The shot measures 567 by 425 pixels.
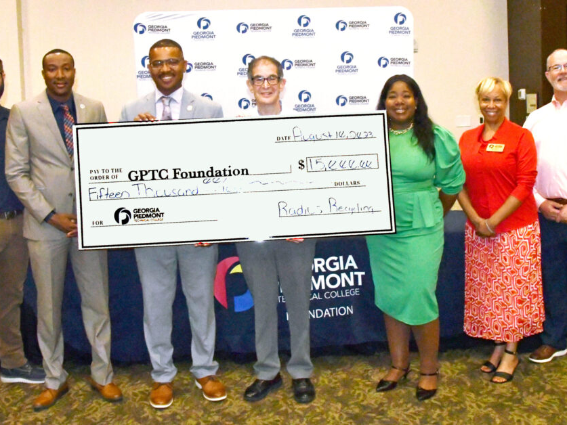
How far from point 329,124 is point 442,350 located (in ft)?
5.06

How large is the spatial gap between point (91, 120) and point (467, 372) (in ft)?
7.46

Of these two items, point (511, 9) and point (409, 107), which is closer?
point (409, 107)

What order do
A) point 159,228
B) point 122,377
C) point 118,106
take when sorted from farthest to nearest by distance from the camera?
1. point 118,106
2. point 122,377
3. point 159,228

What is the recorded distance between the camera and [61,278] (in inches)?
101

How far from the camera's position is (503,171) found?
8.64 feet

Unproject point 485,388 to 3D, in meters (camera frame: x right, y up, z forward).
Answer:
(0.98, -0.86, 2.70)

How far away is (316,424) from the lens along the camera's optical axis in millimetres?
2406

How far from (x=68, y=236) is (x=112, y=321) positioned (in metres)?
0.66

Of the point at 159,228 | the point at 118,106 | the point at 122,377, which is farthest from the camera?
the point at 118,106

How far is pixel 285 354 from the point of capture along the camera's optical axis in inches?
126

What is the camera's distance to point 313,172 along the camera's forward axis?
247 cm

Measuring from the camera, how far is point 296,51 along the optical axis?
17.2 ft

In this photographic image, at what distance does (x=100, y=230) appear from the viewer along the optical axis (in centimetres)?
240

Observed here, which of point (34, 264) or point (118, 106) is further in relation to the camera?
point (118, 106)

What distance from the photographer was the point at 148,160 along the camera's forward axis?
7.97 ft

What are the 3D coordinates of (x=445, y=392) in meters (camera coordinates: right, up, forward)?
(0.78, -0.87, 2.67)

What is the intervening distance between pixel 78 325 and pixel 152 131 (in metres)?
1.21

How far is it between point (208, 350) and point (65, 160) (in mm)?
1111

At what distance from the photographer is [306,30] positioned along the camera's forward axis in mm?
5233

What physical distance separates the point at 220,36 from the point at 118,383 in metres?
3.39

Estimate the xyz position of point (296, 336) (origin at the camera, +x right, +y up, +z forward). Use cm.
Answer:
(6, -58, 260)

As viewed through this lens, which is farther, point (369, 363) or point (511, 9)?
point (511, 9)
